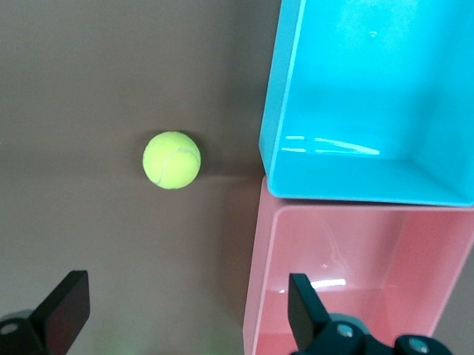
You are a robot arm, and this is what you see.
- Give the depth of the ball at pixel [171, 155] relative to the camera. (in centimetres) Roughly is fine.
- 37 cm.
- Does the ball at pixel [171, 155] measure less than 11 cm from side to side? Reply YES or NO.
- YES.
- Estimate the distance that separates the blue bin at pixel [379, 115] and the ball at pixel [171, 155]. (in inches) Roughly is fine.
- 10 in.
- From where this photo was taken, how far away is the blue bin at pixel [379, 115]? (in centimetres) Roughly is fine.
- 43 cm.
